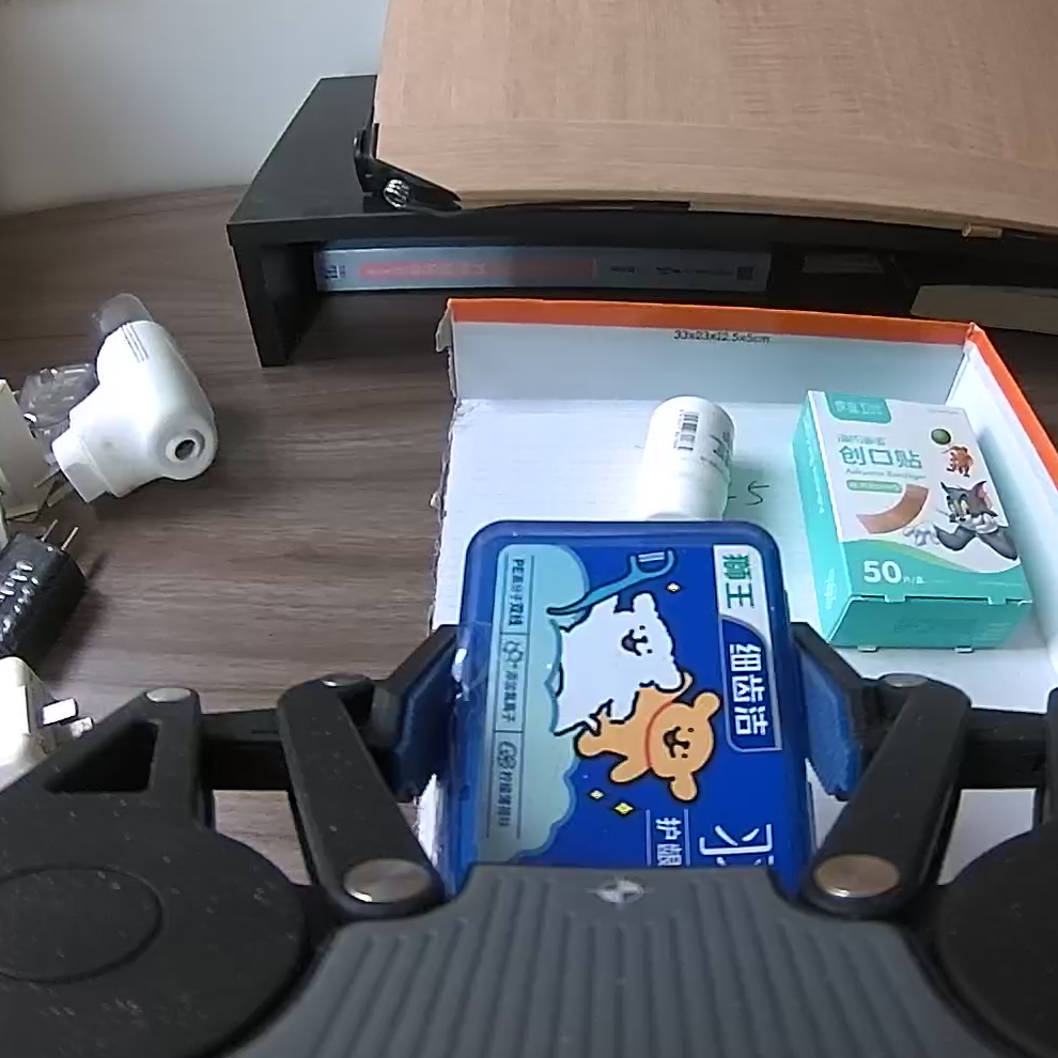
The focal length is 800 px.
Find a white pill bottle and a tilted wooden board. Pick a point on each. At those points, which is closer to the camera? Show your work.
White pill bottle: pixel (688, 459), depth ≈ 26.9 cm
Tilted wooden board: pixel (726, 20), depth ≈ 32.9 cm
Compare the depths: 26.9 < 32.9
Closer to the camera: white pill bottle
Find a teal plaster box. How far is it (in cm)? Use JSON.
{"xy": [907, 523], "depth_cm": 25.6}
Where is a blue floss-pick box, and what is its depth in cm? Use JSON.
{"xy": [629, 683], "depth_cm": 12.0}
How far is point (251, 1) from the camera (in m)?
0.40
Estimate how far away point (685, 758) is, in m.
0.11
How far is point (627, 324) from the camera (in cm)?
31.1
